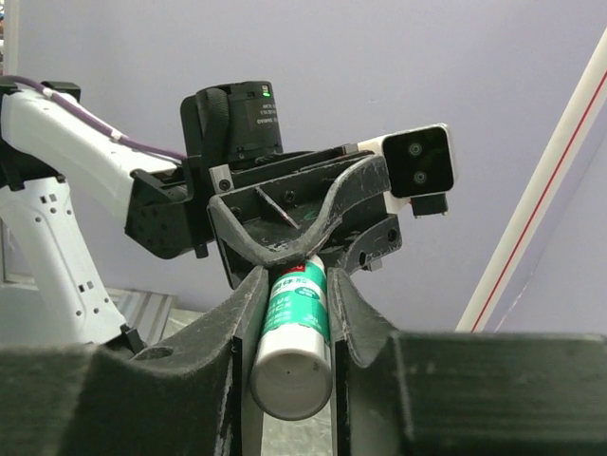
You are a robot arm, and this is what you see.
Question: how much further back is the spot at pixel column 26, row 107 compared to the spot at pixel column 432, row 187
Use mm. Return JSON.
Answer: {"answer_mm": 123}

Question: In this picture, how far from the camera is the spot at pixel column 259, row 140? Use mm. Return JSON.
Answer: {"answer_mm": 285}

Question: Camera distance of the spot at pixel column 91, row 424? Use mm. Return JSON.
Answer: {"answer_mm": 37}

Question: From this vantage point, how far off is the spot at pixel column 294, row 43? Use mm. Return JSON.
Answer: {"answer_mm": 640}

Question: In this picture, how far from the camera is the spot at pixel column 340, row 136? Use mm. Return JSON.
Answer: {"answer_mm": 707}

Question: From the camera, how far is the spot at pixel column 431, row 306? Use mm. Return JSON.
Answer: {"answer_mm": 885}

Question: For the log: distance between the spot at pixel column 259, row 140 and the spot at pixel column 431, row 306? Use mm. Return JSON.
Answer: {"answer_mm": 713}

